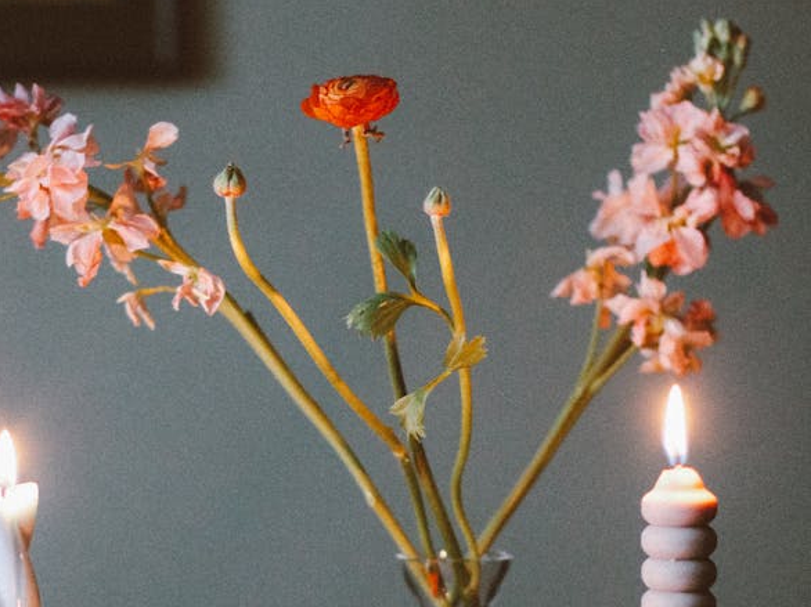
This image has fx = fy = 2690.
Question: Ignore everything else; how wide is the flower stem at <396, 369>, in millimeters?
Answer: 5 mm

